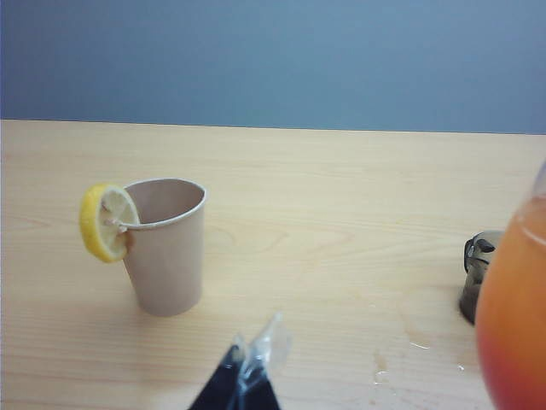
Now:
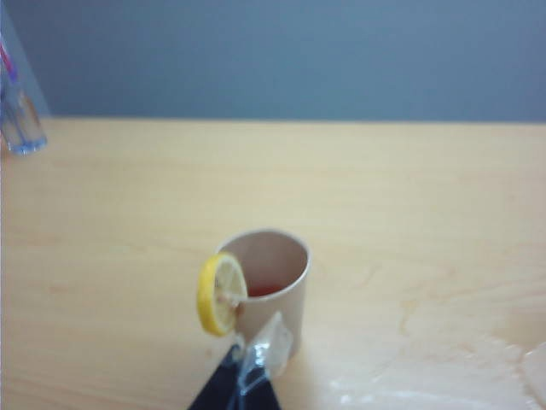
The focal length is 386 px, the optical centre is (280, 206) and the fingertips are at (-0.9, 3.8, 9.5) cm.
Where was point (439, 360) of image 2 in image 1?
[330, 302]
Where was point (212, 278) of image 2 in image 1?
[97, 198]
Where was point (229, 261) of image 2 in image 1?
[122, 194]
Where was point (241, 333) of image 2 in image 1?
[134, 273]
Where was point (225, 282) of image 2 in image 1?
[115, 210]
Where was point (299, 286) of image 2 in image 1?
[192, 219]
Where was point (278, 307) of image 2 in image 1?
[169, 237]
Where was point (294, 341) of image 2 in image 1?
[194, 291]
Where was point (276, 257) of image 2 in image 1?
[177, 203]
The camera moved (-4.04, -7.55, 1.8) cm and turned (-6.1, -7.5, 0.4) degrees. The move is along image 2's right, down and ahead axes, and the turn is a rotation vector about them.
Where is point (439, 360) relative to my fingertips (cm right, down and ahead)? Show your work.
Match in image 1: (330, 302)
Lens distortion: small
Without the rotation = (330, 302) rotated by (6.1, 7.5, -0.4) degrees = (382, 261)
Disparity in y = 261 − 360 = -99 px
Pixels from centre = 261 − 206 = 55 px
Depth = (focal length × move down − pixels from centre × move ahead) ÷ disparity = (386 × (-7.55) − 55 × 1.8) ÷ (-99) = (-2914.3 − 99) ÷ (-99) = -3013.3 ÷ (-99) = 30.4 cm
Right of the camera ≈ 12.4 cm
Down from the camera ≈ 12.0 cm
Offset = (right, down, depth) − fingertips = (12.4, 12.0, 30.4) − (-0.9, 3.8, 9.5) = (13.3, 8.2, 20.9) cm
If I closed now, would that point be between the fingertips? no
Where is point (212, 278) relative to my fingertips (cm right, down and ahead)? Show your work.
Match in image 1: (97, 198)
Lens distortion: small
Without the rotation = (97, 198) rotated by (6.1, 7.5, -0.4) degrees = (154, 159)
Disparity in y = 159 − 278 = -119 px
Pixels from centre = 159 − 206 = -47 px
Depth = (focal length × move down − pixels from centre × move ahead) ÷ disparity = (386 × (-7.55) − (-47) × 1.8) ÷ (-119) = (-2914.3 − (-84.6)) ÷ (-119) = -2829.7 ÷ (-119) = 23.8 cm
Right of the camera = (x − centre x) × depth ÷ focal length = (212 − 280) × 23.8 ÷ 386 = -4.2 cm
Down from the camera = (y − centre y) × depth ÷ focal length = (278 − 206) × 23.8 ÷ 386 = 4.4 cm
Offset = (right, down, depth) − fingertips = (-4.2, 4.4, 23.8) − (-0.9, 3.8, 9.5) = (-3.3, 0.6, 14.3) cm
If I closed now, would that point be between the fingertips? no
